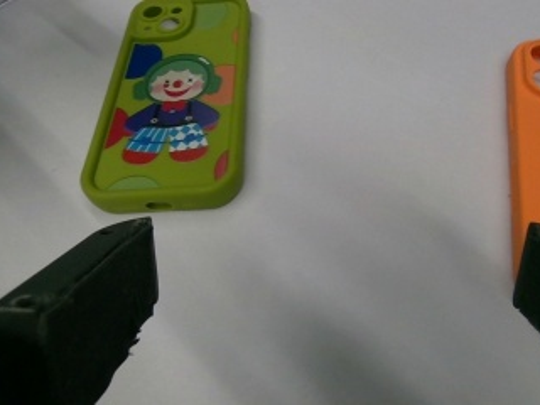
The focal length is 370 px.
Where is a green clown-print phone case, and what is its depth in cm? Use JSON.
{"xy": [166, 156], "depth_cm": 17.6}
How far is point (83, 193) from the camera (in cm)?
16.9
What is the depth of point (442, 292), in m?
0.146
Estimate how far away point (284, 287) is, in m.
0.152
